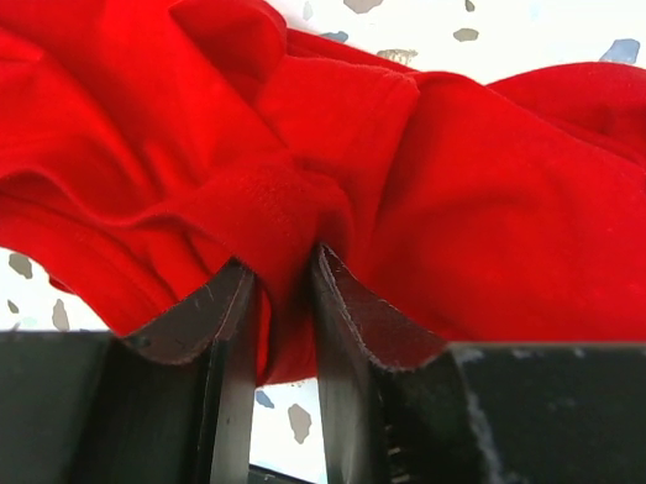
From the hand's current position, the red t-shirt near column 137, row 137 is to the left.
The estimated depth of the red t-shirt near column 137, row 137 from the camera is 0.200 m.
